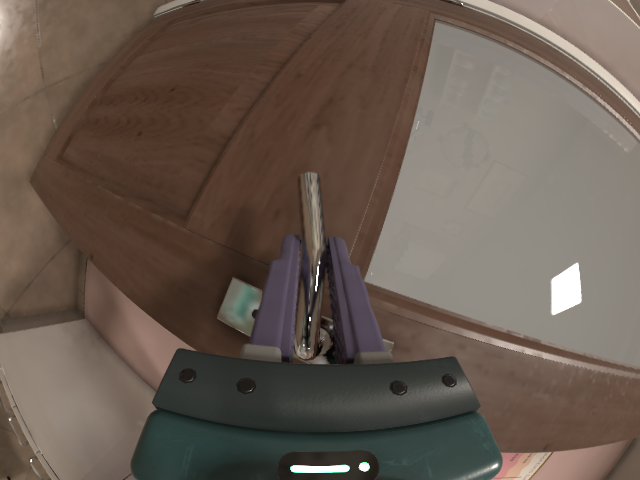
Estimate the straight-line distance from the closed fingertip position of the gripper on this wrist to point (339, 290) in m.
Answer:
0.06

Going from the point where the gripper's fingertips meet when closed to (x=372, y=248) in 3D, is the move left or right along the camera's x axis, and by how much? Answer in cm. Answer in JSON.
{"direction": "right", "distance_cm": 5.2}

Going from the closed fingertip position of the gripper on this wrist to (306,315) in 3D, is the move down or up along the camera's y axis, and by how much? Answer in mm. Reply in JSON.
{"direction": "down", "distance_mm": 38}

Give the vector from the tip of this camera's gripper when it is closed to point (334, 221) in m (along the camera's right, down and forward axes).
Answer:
(0.017, -0.021, 0.051)

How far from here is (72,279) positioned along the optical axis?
665 millimetres

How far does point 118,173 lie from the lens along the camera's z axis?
0.975 feet

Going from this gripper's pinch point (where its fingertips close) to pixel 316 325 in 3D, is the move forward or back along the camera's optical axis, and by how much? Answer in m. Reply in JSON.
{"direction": "back", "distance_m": 0.031}

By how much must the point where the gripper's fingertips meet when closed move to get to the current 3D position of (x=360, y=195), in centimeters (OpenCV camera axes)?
(4.1, -4.5, 5.5)

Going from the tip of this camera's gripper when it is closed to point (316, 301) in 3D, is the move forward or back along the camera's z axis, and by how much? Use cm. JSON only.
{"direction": "back", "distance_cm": 2.9}

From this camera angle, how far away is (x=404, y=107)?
249 mm

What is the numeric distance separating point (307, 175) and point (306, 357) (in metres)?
0.12

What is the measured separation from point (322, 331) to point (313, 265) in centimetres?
6.9

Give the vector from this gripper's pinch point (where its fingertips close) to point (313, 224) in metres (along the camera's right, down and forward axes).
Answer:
(0.000, -0.014, -0.016)

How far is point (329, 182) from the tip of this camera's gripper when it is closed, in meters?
0.09

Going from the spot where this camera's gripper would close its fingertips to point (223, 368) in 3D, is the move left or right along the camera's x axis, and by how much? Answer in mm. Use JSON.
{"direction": "left", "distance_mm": 20}

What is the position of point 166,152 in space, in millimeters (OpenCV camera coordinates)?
(-208, -119, 281)

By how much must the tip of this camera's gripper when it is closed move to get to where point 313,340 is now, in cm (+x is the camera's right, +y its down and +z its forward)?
(0.1, 5.3, -3.4)

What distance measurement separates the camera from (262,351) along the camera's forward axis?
69 mm

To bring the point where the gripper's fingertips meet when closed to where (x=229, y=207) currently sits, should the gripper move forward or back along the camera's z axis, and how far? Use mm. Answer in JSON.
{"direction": "forward", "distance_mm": 69}
